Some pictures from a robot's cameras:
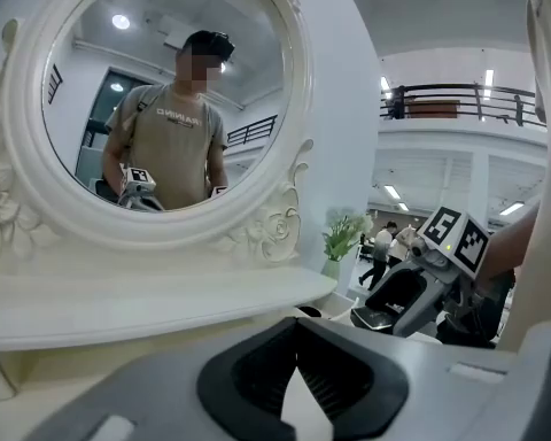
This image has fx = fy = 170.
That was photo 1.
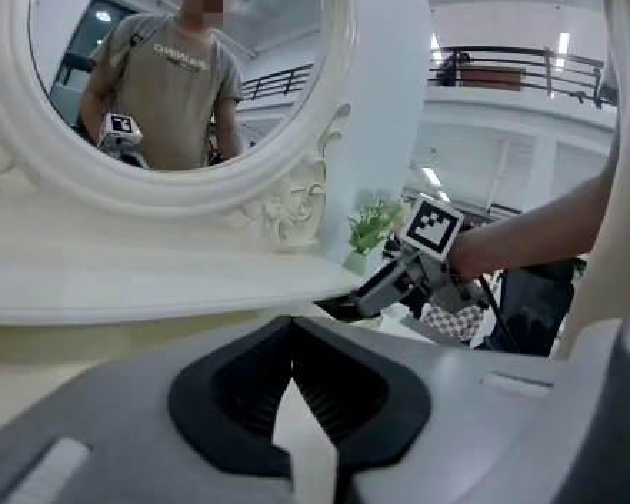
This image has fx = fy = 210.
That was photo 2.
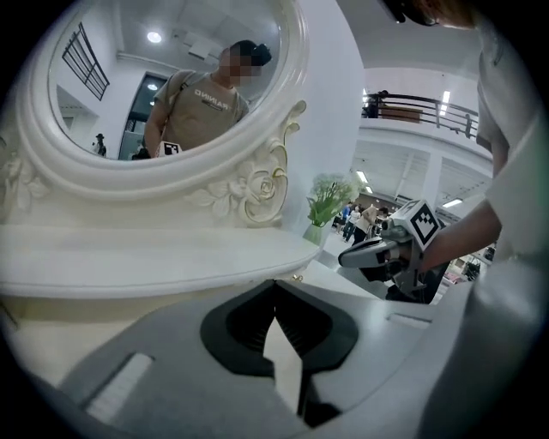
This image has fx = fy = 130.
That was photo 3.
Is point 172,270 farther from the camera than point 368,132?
no
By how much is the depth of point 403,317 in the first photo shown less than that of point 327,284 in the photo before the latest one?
18 centimetres
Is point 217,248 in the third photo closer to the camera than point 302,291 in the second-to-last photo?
yes
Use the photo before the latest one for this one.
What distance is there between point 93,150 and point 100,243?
around 10 centimetres
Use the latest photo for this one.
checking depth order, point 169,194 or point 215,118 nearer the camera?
point 169,194
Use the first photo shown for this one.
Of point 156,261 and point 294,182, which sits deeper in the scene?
point 294,182
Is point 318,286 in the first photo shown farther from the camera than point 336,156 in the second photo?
no
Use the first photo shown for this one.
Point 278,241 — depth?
around 40 centimetres
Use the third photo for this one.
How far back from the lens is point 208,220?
around 22 centimetres
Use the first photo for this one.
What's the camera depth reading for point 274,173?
around 35 centimetres
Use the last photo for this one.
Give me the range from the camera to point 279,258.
around 20 centimetres
